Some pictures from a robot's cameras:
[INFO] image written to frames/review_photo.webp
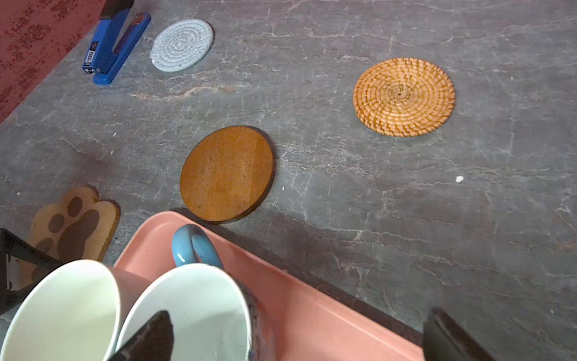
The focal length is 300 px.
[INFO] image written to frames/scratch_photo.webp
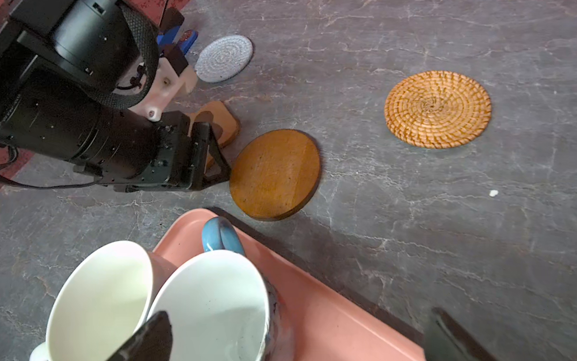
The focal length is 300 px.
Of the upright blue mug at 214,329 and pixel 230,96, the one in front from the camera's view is the upright blue mug at 214,329.
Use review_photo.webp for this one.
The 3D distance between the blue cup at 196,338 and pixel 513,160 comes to 31 centimetres.
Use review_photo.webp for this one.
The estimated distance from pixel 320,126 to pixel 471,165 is 16 centimetres.
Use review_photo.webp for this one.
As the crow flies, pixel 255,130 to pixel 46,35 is 50 centimetres.
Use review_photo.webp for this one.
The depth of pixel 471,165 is 28 centimetres.
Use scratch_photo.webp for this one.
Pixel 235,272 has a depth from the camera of 21 centimetres.
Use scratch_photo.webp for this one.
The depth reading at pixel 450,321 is 9 centimetres.
